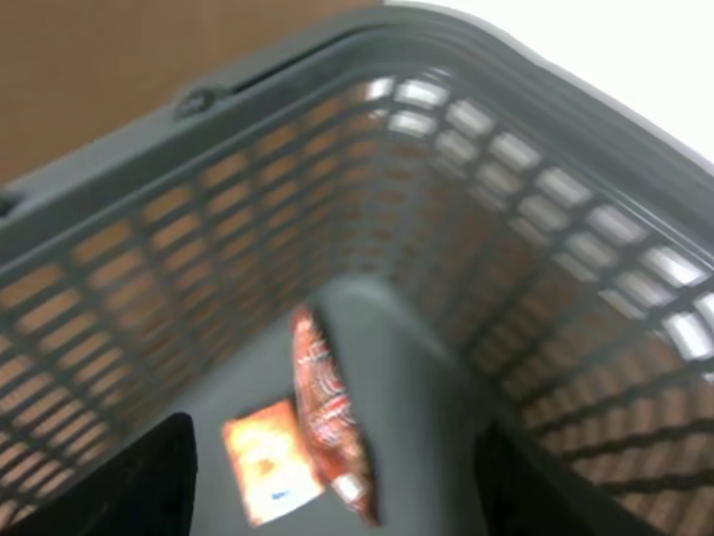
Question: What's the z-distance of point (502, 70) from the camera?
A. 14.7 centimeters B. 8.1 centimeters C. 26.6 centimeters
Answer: C.

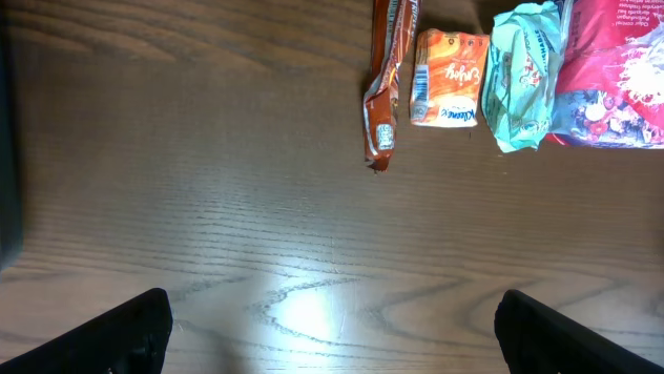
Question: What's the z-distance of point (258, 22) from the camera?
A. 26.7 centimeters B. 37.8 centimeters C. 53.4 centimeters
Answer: A.

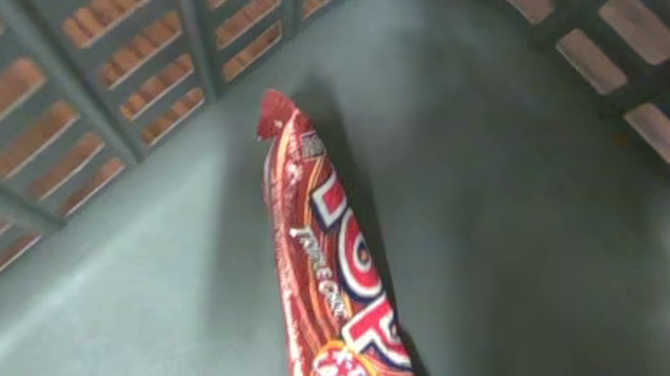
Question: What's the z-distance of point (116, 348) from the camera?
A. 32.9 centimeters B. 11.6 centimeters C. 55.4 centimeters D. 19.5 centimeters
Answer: D.

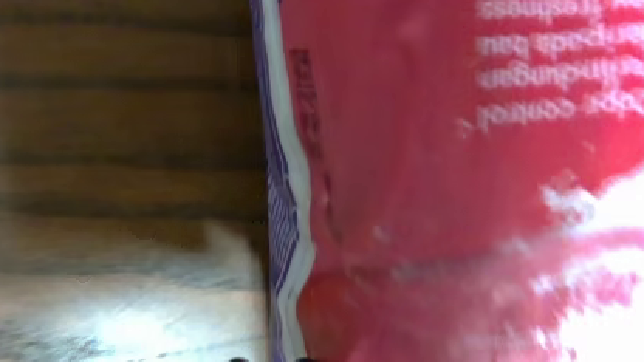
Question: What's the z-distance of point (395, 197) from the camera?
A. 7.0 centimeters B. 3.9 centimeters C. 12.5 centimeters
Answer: A.

